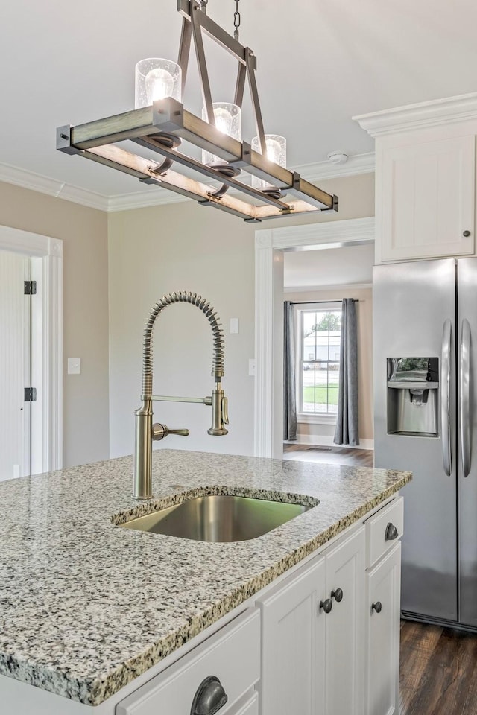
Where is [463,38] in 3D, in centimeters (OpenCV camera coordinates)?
(88, -126, 233)

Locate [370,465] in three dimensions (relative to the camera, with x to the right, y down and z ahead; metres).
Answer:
(1.67, 1.37, 7.48)

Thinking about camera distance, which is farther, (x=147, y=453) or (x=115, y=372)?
(x=115, y=372)

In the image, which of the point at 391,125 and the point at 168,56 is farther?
the point at 391,125

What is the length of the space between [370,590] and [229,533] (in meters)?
0.44

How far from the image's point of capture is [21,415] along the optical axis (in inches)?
172

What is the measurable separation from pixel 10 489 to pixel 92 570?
79 cm

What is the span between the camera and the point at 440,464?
9.52ft

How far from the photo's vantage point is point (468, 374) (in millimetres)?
2789

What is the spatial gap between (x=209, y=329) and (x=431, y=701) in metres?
2.80

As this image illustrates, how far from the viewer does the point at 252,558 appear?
1133 mm

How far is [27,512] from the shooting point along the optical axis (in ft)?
4.79

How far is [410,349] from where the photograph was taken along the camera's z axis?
117 inches

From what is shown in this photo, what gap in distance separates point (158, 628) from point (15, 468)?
12.7 ft

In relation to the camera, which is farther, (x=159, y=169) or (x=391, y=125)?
(x=391, y=125)

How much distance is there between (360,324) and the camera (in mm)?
9125

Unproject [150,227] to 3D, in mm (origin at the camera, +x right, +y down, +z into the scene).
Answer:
(-693, -1029, 4680)

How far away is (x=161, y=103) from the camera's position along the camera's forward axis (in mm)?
1250

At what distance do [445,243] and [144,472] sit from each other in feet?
6.79

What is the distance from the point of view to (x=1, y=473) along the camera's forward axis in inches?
169

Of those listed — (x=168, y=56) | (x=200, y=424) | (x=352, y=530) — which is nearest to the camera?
(x=352, y=530)

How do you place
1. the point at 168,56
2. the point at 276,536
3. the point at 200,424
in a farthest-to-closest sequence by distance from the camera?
the point at 200,424, the point at 168,56, the point at 276,536

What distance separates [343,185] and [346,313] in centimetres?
538
